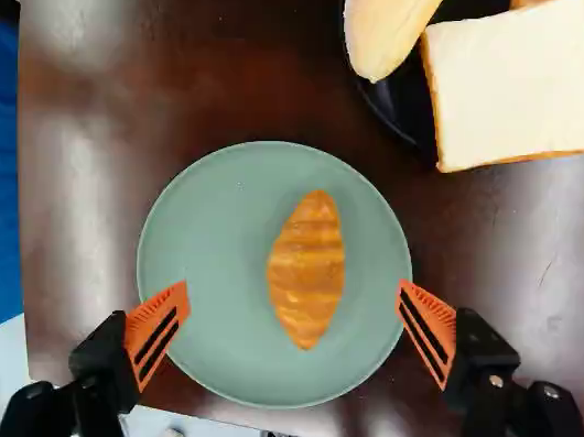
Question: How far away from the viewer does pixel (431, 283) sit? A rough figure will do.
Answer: 249mm

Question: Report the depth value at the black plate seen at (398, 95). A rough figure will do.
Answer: 226mm

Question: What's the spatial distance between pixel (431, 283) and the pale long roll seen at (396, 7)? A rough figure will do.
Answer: 223mm

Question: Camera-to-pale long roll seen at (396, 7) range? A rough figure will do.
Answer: 175mm

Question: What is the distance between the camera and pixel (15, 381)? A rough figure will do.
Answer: 1207mm

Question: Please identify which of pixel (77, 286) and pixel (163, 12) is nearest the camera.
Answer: pixel (163, 12)

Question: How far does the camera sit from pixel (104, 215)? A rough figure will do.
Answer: 268mm

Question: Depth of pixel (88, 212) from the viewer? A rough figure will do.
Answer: 269mm

